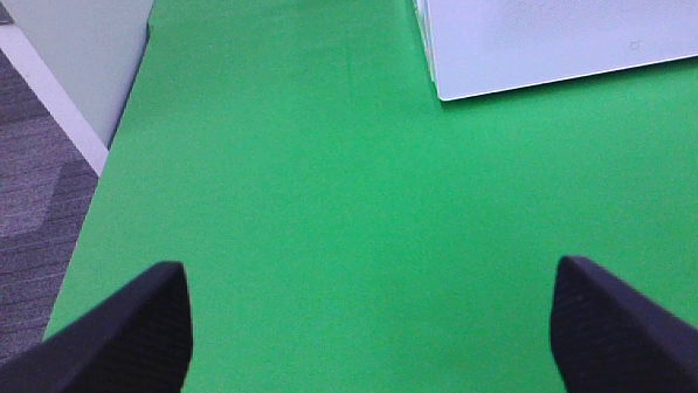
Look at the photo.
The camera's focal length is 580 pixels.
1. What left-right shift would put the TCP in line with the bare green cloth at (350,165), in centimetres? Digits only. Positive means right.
-1.4
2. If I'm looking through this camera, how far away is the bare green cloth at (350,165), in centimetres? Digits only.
53.9
